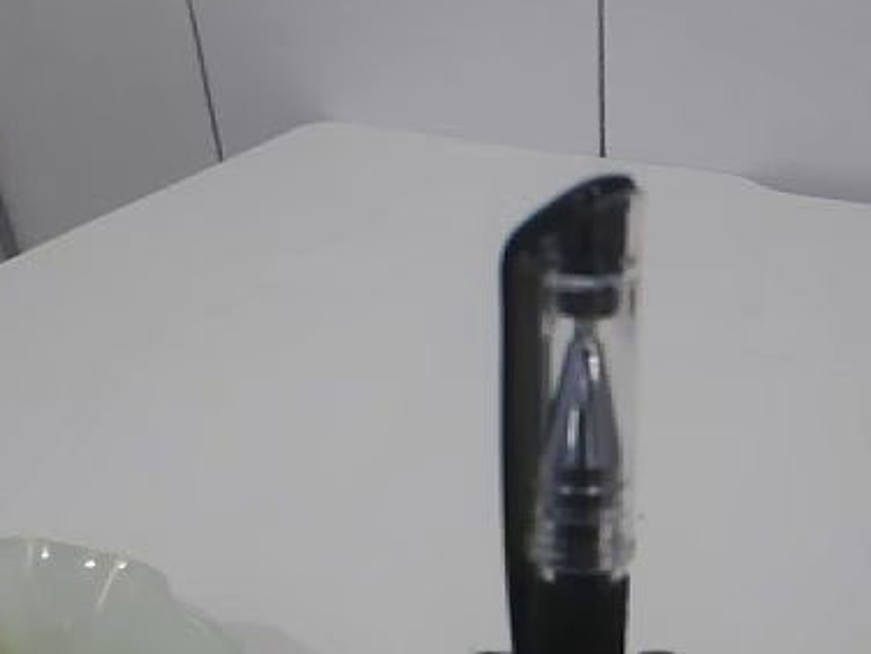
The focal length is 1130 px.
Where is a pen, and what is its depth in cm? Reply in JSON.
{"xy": [571, 258], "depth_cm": 10.2}
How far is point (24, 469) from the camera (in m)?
0.56
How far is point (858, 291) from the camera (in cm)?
69.4
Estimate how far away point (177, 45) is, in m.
1.05
